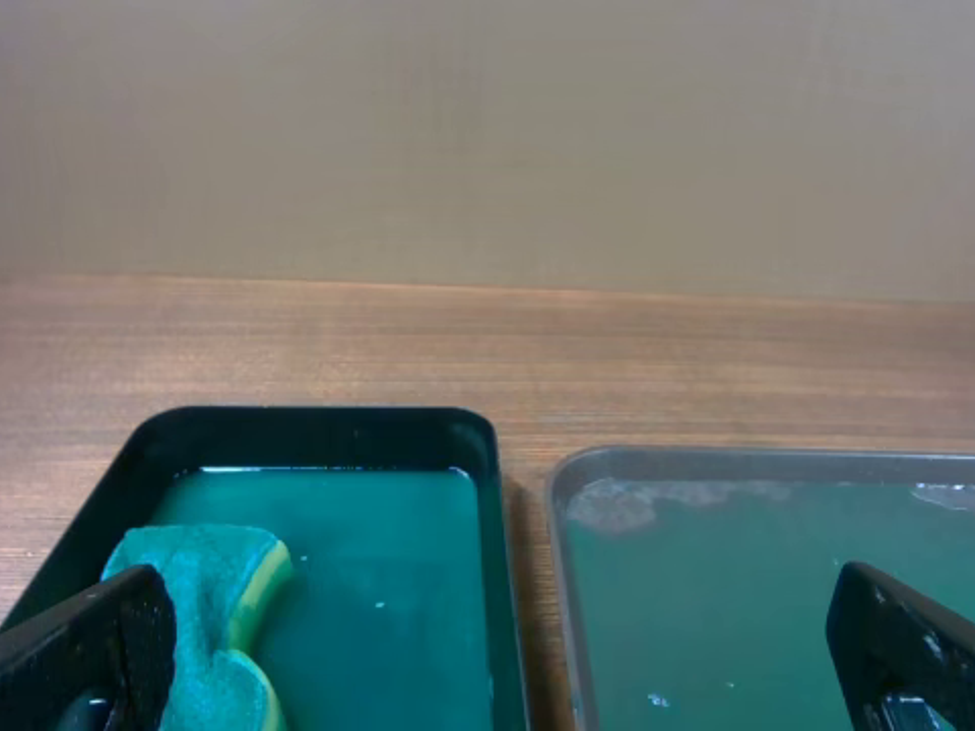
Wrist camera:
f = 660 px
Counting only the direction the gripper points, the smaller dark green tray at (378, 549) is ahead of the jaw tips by 7.2 in.
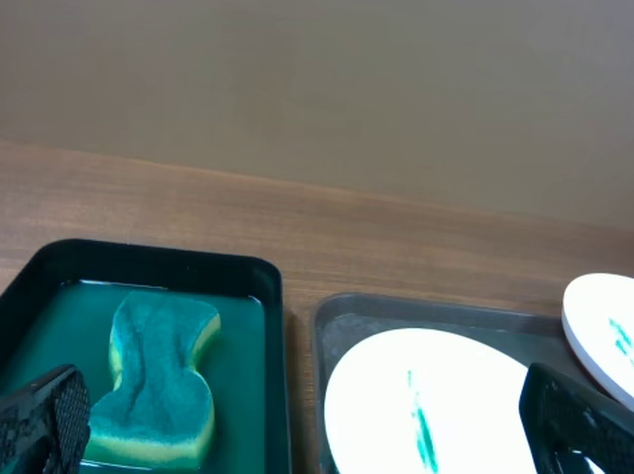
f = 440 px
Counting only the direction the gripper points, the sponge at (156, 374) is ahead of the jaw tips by 4.9 in.
